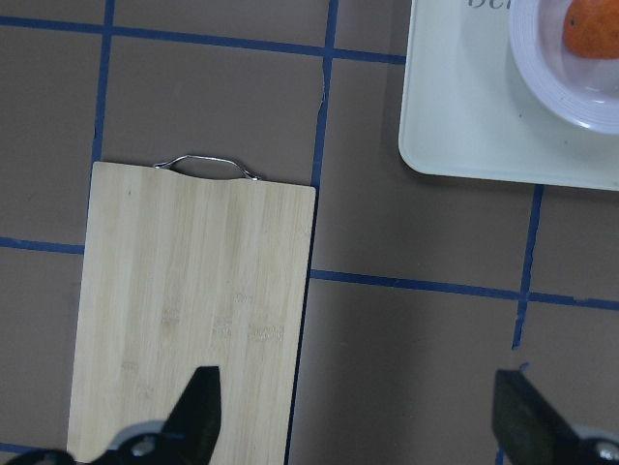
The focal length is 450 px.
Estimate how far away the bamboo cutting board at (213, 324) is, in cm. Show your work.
True size ≈ 23.6 cm
Endpoints: (80, 310), (298, 334)
Apparent size = √((298 - 80)² + (334 - 310)²) = 219 px
Distance = focal length · true size / apparent size = 450 · 23.6 / 219 = 48.5 cm
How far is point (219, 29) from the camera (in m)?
0.48
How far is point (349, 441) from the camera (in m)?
0.49
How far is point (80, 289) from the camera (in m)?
0.49
